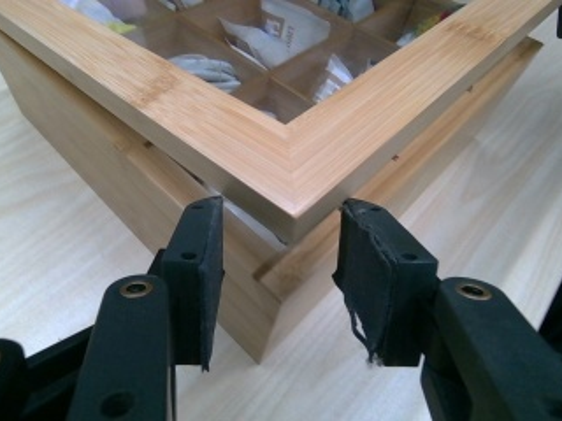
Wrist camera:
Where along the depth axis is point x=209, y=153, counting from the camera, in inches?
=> 3.8 in.
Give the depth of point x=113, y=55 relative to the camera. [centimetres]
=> I'd estimate 13.1 cm.
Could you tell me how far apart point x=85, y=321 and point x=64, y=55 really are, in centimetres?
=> Around 11.8 cm, point to point.
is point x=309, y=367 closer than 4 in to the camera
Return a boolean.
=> False
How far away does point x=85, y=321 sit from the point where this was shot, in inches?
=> Around 6.9 in.
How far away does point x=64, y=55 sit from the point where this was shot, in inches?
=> That's 5.2 in.
